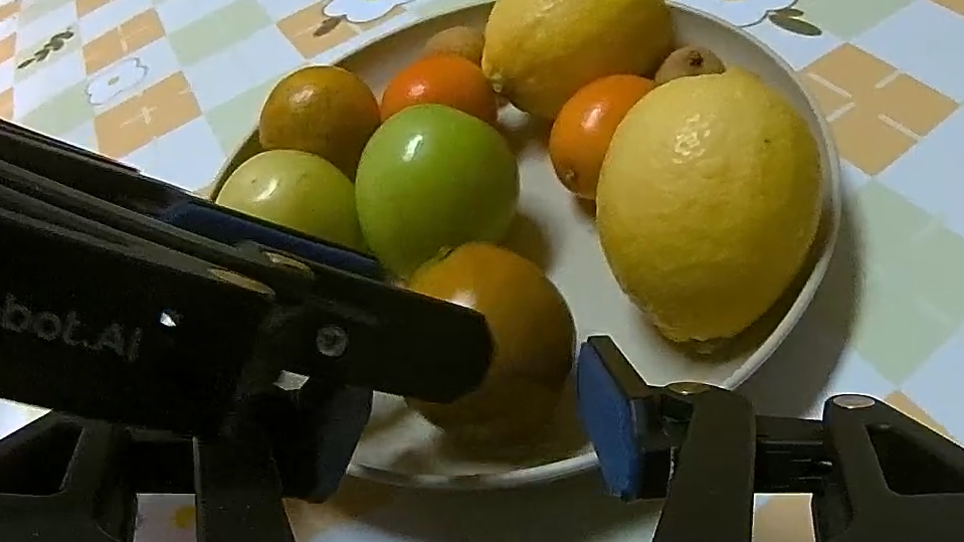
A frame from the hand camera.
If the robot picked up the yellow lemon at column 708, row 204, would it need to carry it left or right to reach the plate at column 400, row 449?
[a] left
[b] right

a

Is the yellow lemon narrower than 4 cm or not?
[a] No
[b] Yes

a

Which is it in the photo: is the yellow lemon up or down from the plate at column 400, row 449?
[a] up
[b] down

a

